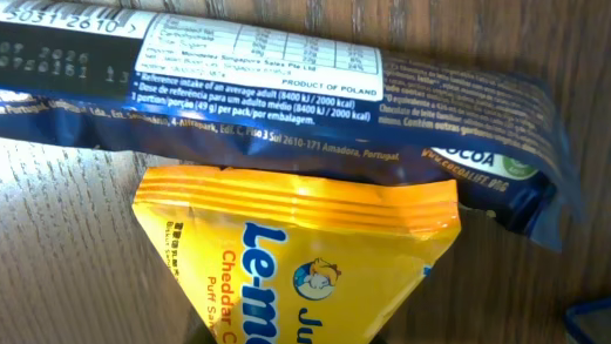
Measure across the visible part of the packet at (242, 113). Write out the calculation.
True span ≈ 2.6 cm
Edge pixels: (233, 165), (257, 27)
Span in pixels = sqrt((257 - 233)^2 + (165 - 27)^2) = 140 px
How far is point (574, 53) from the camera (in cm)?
8.5
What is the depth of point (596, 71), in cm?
8.6
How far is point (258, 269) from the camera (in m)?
0.068
